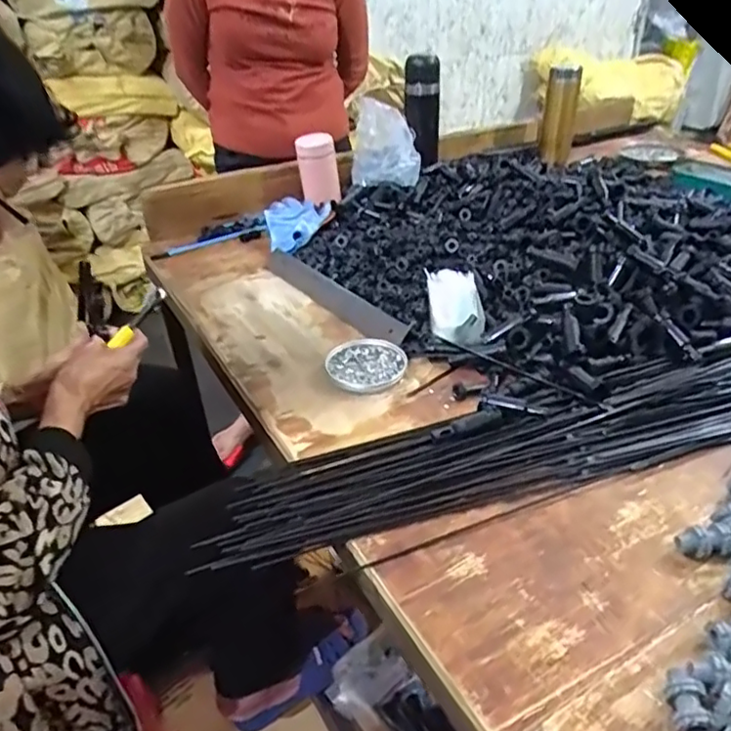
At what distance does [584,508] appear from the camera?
0.516 metres

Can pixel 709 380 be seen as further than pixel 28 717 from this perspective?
Yes

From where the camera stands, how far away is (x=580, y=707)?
385mm

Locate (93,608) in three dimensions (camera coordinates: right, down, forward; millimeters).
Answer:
(-277, 247, 626)

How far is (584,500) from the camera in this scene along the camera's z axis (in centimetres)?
52.3

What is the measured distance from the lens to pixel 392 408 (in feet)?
2.101

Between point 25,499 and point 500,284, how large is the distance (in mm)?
559

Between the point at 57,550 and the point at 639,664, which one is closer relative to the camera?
the point at 639,664

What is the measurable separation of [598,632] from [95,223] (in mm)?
2117

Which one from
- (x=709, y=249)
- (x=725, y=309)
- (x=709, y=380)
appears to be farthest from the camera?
(x=709, y=249)

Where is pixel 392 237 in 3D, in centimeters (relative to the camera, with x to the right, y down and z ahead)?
(3.9, -18.4, 88.9)

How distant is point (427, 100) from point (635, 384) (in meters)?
0.670

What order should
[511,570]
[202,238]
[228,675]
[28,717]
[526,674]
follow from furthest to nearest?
[228,675], [202,238], [28,717], [511,570], [526,674]

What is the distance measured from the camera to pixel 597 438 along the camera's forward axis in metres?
0.566

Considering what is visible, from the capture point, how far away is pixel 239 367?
0.711 m

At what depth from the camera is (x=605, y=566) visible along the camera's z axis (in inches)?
18.48

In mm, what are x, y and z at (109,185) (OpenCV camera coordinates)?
(-838, -591, 2018)

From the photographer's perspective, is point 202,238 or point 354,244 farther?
point 202,238

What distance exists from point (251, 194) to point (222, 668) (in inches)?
34.99

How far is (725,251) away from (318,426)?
55.9 cm

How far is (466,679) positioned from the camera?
40.3cm

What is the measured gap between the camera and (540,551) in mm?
483

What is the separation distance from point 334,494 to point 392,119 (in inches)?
30.76
